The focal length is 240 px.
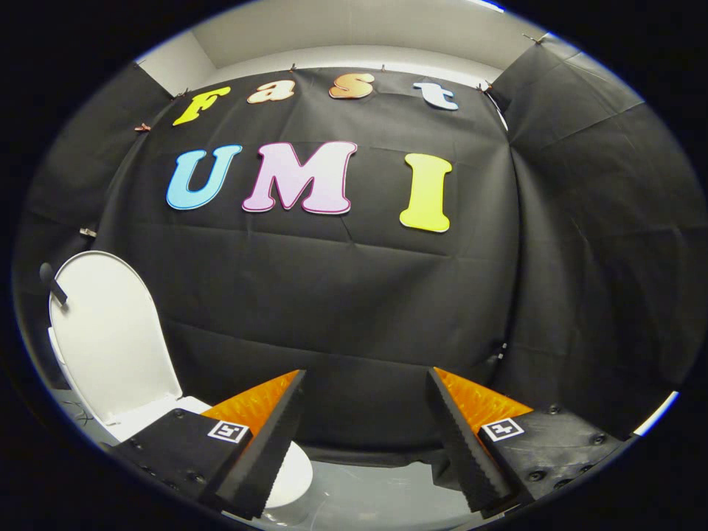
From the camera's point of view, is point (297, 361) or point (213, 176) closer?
point (297, 361)

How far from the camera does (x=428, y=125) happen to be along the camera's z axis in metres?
0.790

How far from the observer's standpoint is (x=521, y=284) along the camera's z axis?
67.8 cm

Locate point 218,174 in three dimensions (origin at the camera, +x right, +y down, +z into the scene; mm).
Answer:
(-524, -404, 763)

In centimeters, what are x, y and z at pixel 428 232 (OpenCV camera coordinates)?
(22.2, -11.4, 69.3)

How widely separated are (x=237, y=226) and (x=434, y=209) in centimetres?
63.3

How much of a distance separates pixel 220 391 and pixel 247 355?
0.216m

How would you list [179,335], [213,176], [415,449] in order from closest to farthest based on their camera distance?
1. [415,449]
2. [179,335]
3. [213,176]

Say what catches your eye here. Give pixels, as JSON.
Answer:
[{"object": "white toilet lid", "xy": [109, 335]}, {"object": "white ceiling", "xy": [363, 33]}, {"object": "small dark handle", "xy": [52, 284]}, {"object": "white toilet seat", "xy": [293, 476]}]

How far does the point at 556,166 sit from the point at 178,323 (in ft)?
4.721

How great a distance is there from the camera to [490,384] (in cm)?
66.2

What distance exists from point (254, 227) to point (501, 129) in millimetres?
1164

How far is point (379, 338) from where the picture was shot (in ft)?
2.102

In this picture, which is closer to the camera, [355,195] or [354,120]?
[355,195]

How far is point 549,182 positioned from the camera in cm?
58.0

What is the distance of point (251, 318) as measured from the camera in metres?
0.660

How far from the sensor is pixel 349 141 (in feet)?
2.537

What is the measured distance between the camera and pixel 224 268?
69.0 cm
